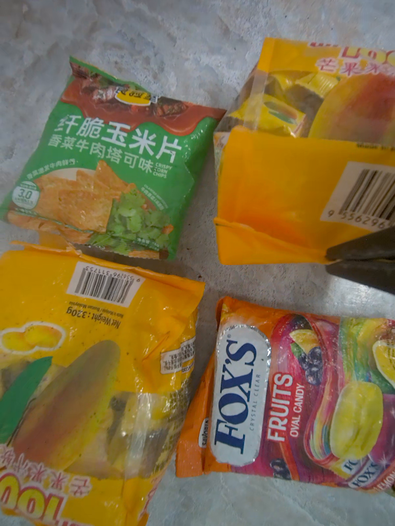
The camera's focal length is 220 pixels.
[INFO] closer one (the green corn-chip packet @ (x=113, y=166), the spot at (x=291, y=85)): The spot at (x=291, y=85).
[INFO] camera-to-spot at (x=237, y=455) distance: 0.15 m.
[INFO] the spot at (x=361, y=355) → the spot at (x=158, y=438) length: 0.13 m.
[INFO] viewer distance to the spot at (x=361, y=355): 0.14 m.
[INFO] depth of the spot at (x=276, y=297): 0.18 m.
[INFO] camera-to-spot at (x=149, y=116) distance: 0.16 m.
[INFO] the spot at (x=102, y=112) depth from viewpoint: 0.17 m.
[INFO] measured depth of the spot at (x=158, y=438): 0.13 m.
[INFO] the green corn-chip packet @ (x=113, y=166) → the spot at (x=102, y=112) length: 0.04 m.
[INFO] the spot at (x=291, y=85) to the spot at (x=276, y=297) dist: 0.14 m.
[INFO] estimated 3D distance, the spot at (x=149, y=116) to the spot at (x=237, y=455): 0.25 m.
